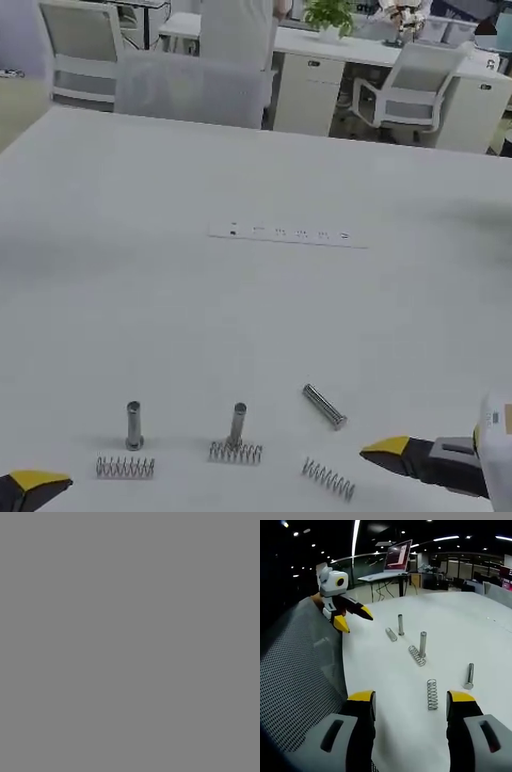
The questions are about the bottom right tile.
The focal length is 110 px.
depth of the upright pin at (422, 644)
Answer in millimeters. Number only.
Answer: 213
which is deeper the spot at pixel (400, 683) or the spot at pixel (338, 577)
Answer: spot at pixel (338, 577)
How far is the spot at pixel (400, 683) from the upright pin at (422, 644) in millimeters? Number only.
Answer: 88
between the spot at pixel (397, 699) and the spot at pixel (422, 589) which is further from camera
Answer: spot at pixel (422, 589)
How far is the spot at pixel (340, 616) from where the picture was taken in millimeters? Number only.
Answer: 241
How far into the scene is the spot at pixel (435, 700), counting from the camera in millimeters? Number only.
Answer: 147
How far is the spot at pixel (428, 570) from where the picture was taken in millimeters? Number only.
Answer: 3691
